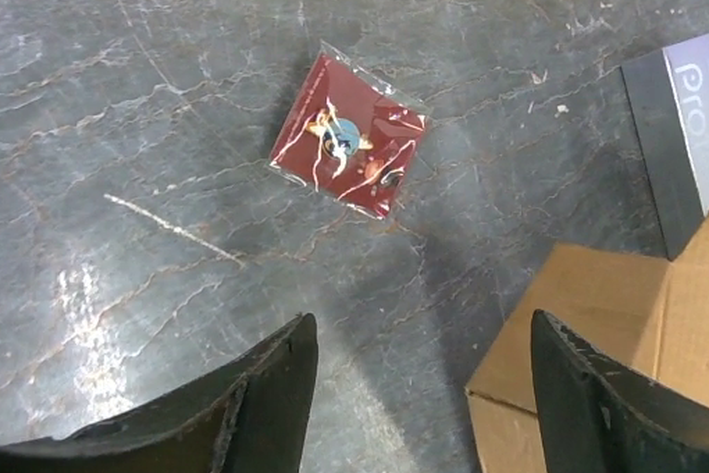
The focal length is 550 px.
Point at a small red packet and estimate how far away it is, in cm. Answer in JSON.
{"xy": [352, 132], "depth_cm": 28.0}
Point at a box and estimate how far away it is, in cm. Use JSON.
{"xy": [676, 84], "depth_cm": 32.6}
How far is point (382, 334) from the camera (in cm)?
30.1
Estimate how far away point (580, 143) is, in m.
0.346
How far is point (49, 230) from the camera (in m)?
0.237
